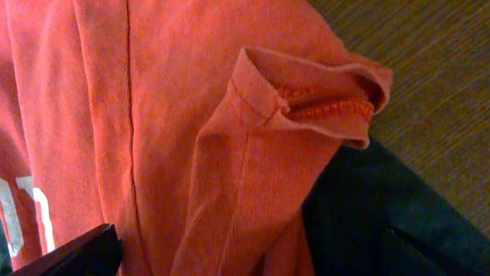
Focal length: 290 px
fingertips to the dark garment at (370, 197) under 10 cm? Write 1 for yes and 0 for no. 1
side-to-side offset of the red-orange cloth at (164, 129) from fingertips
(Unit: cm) 2.9 cm left
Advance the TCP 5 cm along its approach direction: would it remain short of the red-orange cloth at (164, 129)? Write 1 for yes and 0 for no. 0
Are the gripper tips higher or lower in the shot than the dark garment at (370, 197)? lower
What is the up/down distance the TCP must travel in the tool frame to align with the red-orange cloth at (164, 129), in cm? 3.0 cm up
